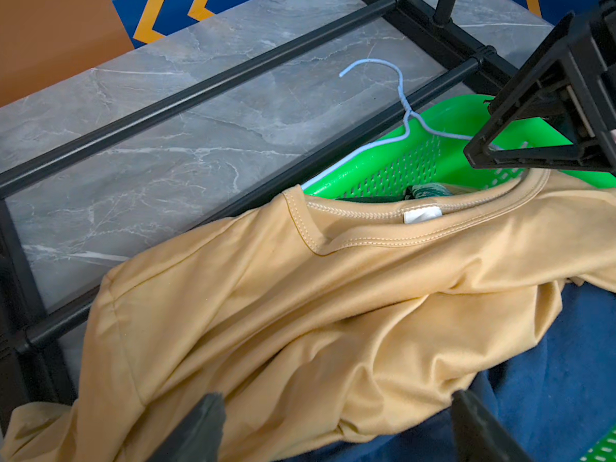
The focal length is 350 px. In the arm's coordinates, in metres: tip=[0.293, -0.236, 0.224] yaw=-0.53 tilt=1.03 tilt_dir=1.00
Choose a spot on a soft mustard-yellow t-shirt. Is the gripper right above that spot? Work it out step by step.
Soft mustard-yellow t-shirt: at (317, 308)
Going straight down, the gripper lands at: (331, 423)
Offset right in the picture: about -0.008 m
Offset up in the picture: about 0.051 m
Picture right, in the arm's axes = (cos(yaw), sin(yaw)) = (cos(-0.53), sin(-0.53)) = (0.863, -0.506)
Picture up, in the arm's axes = (-sin(yaw), cos(yaw)) = (0.506, 0.863)
Move = offset right * picture right + offset up * picture up = -0.008 * (0.863, -0.506) + 0.051 * (0.506, 0.863) = (0.019, 0.048) m
Goal = tip + move = (0.293, -0.236) + (0.019, 0.048) = (0.312, -0.188) m
Length of the move = sqrt(0.019^2 + 0.048^2) = 0.052 m
Lined up (within 0.02 m)? 0.052 >= 0.02, so no
